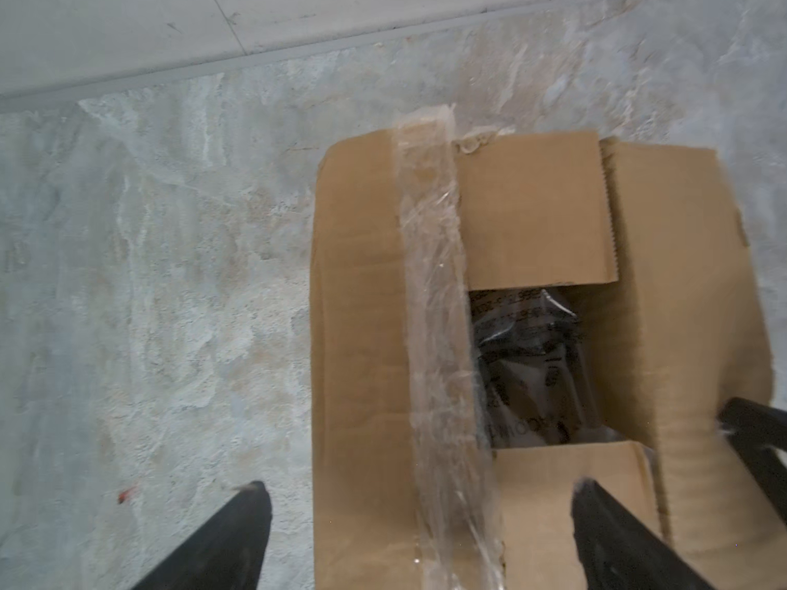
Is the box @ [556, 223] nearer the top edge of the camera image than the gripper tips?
yes
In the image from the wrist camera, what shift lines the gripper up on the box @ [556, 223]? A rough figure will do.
2 inches right, 2 inches up
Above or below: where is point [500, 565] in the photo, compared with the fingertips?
below
